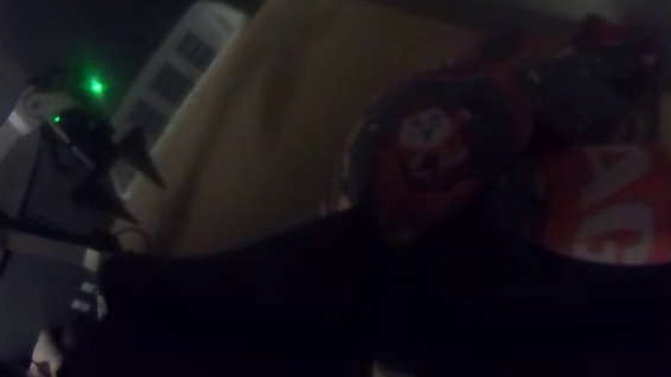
Q1. Of point column 470, row 28 and point column 354, row 44, which has the smaller depth?
A1. point column 470, row 28

Q2. 100 centimetres — is point column 391, row 38 closer than that to the camera?
A2. yes

Q3. I wonder if point column 122, row 73 is further away from the camera than point column 242, row 17.
A3. yes

